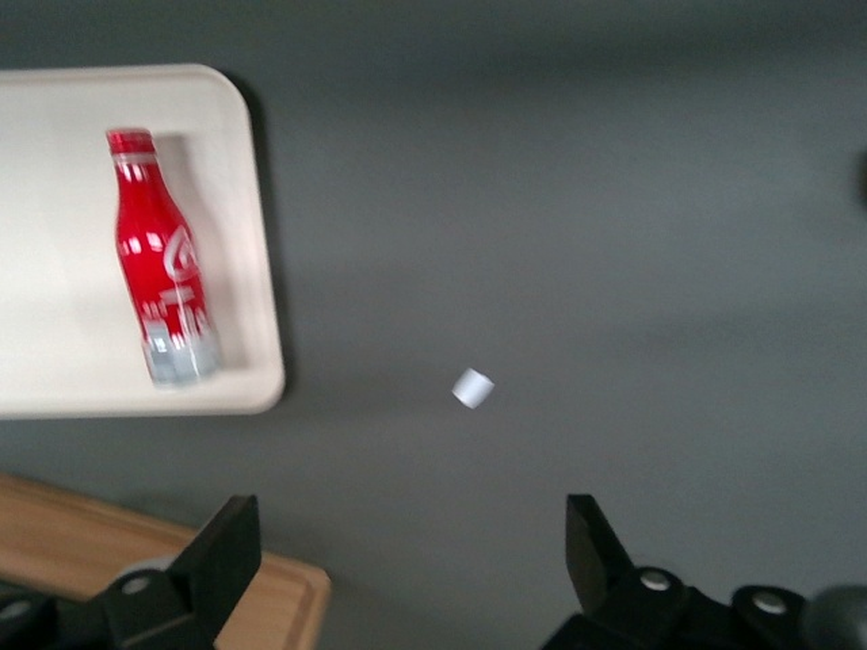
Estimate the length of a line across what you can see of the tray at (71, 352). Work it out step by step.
Physical size ≈ 27.4 cm
Edge pixels: (134, 67), (142, 413)
Size in pixels = √((142 − 134)² + (413 − 67)²) = 346 px
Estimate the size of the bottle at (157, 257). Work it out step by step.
Physical size ≈ 18.5 cm
Edge pixels: (125, 129), (189, 382)
Size in pixels = √((189 − 125)² + (382 − 129)²) = 261 px
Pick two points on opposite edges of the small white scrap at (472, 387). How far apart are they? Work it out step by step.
Physical size ≈ 2.9 cm
Edge pixels: (460, 400), (484, 376)
Size in pixels = √((484 − 460)² + (400 − 376)²) = 34 px
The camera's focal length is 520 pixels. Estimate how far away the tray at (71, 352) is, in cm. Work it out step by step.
Distance = focal length × physical size ÷ size in pixels = 520 × 27.4 ÷ 346 = 41.2 cm
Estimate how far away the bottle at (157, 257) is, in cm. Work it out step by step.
Distance = focal length × physical size ÷ size in pixels = 520 × 18.5 ÷ 261 = 36.9 cm
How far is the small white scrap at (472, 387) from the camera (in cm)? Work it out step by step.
Distance = focal length × physical size ÷ size in pixels = 520 × 2.9 ÷ 34 = 44.4 cm
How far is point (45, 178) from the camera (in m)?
0.396
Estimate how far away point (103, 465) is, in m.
0.466
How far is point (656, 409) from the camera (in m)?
0.444
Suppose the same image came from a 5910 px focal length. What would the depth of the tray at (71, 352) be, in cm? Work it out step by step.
Distance = focal length × physical size ÷ size in pixels = 5910 × 27.4 ÷ 346 = 468.0 cm
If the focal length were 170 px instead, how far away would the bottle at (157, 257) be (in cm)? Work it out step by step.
Distance = focal length × physical size ÷ size in pixels = 170 × 18.5 ÷ 261 = 12.0 cm
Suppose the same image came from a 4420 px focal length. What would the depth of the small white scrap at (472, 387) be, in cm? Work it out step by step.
Distance = focal length × physical size ÷ size in pixels = 4420 × 2.9 ÷ 34 = 377.0 cm
